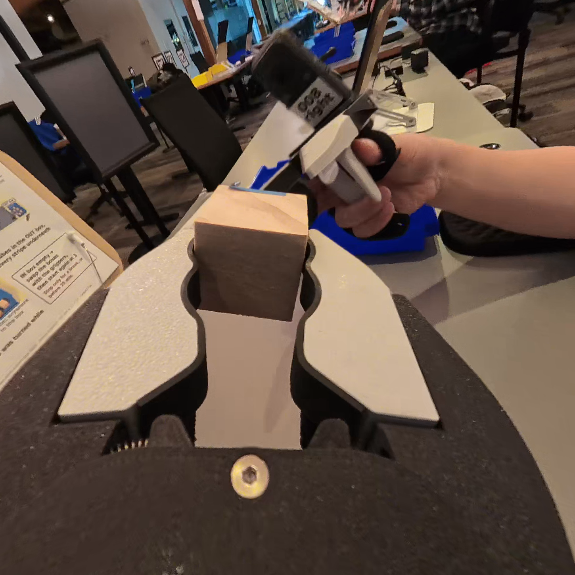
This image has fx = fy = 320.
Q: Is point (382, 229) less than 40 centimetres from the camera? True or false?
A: true
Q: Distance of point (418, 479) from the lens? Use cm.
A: 5.6 centimetres
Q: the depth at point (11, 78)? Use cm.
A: 378.2 centimetres
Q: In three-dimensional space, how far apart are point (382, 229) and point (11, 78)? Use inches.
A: 237.8 inches
